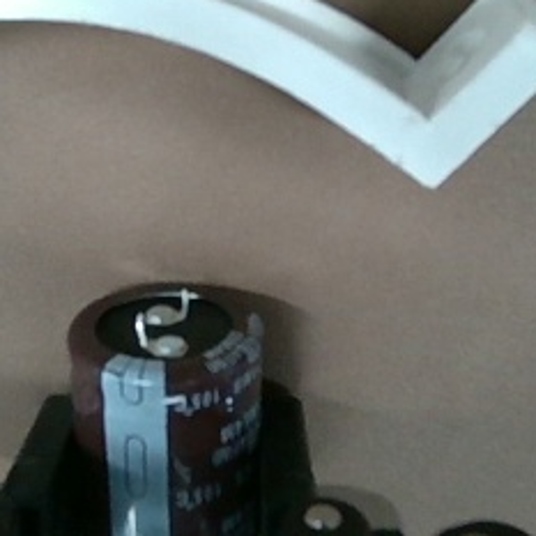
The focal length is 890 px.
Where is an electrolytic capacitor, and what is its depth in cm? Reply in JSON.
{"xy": [164, 364], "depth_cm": 12.9}
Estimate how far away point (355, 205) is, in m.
0.146
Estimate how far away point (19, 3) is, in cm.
11.6
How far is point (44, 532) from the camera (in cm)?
12.6
